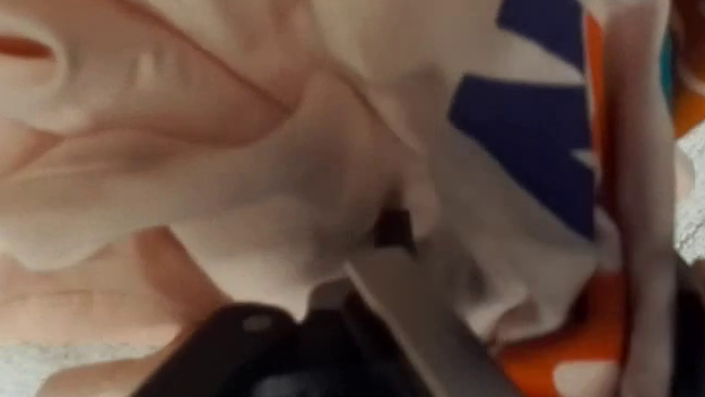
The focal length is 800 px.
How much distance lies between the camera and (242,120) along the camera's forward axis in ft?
0.541

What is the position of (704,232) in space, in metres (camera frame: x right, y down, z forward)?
(0.122, 0.012, 0.274)

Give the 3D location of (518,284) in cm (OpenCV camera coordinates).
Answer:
(2.8, 1.4, 13.3)

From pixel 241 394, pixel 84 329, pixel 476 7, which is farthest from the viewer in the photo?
pixel 84 329

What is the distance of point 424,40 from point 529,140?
0.083ft

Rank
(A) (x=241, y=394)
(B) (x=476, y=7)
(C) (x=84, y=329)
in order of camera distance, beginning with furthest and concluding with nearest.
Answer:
(C) (x=84, y=329), (B) (x=476, y=7), (A) (x=241, y=394)

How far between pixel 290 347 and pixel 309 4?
6.8 centimetres

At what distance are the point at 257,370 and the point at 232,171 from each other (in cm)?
5.8

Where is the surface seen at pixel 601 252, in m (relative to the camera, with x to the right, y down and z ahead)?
(0.042, 0.009, 0.135)

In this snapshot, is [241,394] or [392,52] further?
[392,52]

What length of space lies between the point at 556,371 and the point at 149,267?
0.094 meters

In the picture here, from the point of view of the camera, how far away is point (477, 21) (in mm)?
132

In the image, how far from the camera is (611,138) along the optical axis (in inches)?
5.44

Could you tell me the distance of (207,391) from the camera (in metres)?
0.101

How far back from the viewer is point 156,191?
6.28 inches

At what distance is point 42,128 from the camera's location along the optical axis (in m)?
0.164

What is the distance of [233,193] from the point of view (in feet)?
0.519

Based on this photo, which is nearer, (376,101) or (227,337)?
(227,337)

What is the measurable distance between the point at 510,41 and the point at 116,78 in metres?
0.079

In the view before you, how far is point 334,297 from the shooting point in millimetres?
139

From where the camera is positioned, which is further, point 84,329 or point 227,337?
point 84,329

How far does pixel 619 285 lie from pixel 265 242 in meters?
0.068

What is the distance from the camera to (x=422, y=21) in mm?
137
